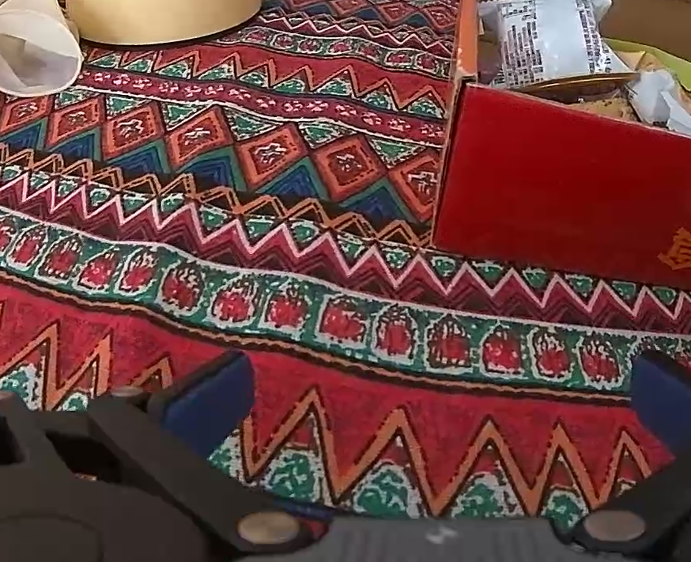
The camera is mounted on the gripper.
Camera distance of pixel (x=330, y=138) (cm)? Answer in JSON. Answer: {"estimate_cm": 26.3}
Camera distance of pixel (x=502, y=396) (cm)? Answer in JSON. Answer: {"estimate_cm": 17.4}
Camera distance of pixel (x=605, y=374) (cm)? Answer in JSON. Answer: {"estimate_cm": 18.1}
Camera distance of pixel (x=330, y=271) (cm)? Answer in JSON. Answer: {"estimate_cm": 20.7}
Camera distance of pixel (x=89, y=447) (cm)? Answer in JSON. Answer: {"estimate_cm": 8.7}
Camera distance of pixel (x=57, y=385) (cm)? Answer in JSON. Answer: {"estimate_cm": 16.5}
